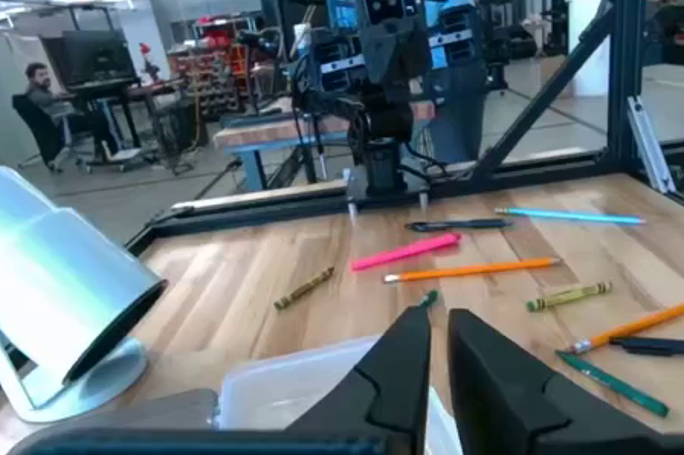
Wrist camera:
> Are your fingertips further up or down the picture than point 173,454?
up
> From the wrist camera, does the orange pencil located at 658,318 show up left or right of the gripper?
right
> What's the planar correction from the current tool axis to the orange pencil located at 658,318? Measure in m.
0.199 right / 0.133 down
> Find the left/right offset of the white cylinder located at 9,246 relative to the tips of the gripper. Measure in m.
0.285 left
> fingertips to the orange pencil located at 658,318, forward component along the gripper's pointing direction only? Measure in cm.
25.8
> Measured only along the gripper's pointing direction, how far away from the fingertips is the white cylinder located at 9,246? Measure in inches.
8.9
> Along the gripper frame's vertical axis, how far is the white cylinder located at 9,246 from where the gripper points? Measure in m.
0.061 down
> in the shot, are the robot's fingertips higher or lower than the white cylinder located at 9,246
lower
